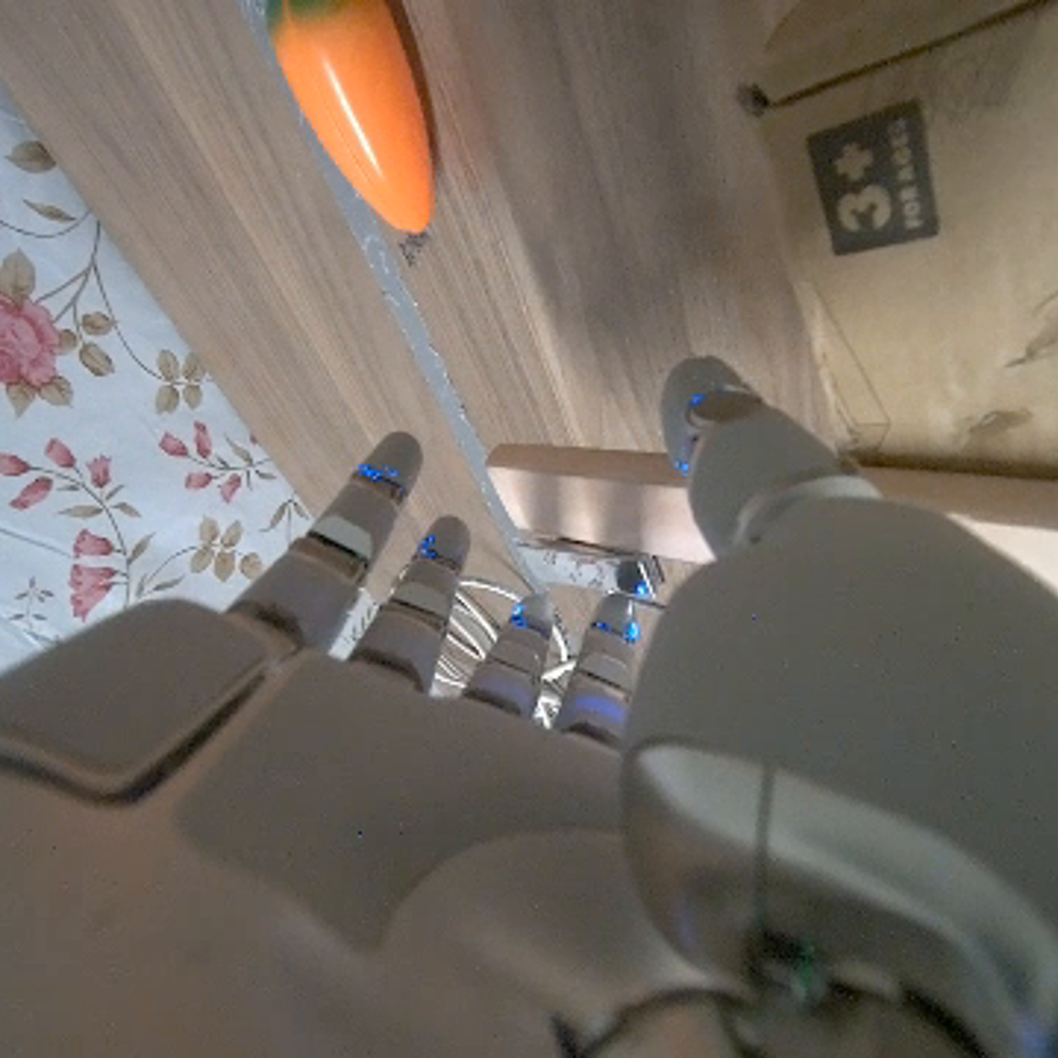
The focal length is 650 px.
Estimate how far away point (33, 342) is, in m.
0.424
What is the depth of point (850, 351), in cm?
13.1
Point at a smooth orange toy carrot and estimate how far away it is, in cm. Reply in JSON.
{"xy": [333, 42], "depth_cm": 19.0}
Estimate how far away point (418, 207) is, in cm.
23.1
